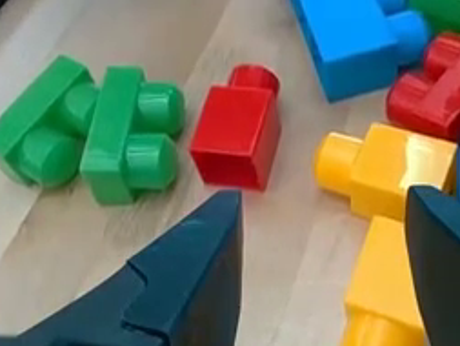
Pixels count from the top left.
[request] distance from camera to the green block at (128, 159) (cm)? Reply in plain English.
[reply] Close to 27.5 centimetres.
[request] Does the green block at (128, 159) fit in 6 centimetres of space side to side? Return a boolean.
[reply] True
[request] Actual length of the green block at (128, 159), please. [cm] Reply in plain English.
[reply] It comes to about 6.7 centimetres.
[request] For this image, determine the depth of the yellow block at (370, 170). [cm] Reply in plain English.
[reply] It's 24.5 centimetres away.
